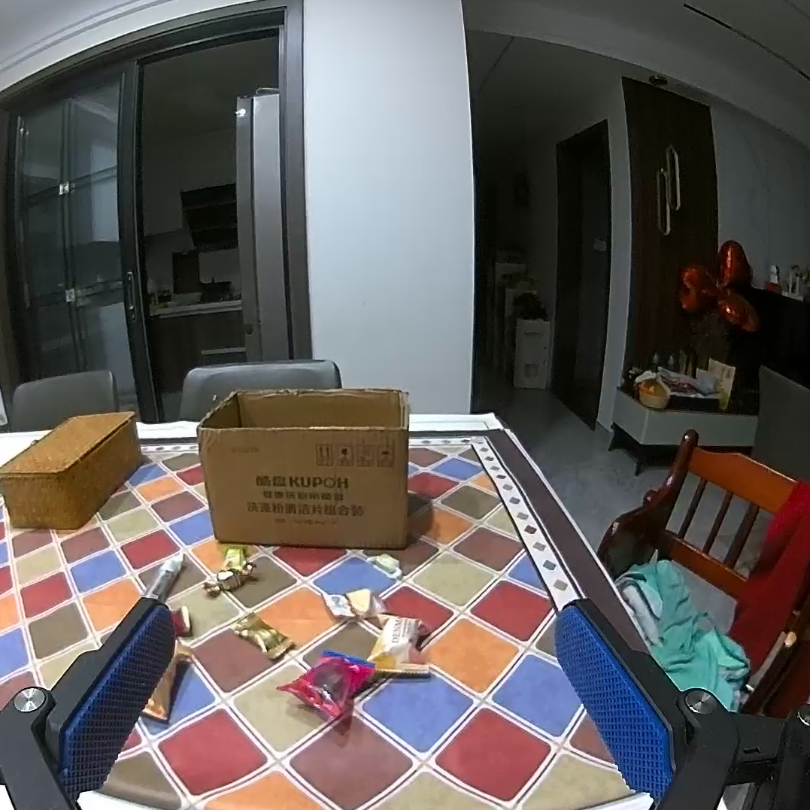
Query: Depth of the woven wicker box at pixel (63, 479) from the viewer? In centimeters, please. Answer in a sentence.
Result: The camera sees the woven wicker box at pixel (63, 479) at a depth of 54.4 centimeters.
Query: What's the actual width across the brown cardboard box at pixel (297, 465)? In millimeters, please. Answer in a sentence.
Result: From the image, the width of the brown cardboard box at pixel (297, 465) is estimated at 225 millimeters.
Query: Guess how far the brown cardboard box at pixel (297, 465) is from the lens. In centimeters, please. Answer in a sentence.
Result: The z-distance from the camera to the brown cardboard box at pixel (297, 465) is 48.9 centimeters.
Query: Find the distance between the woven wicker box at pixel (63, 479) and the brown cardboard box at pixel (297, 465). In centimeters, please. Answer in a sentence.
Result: The distance separating the woven wicker box at pixel (63, 479) and the brown cardboard box at pixel (297, 465) is roughly 35.0 centimeters.
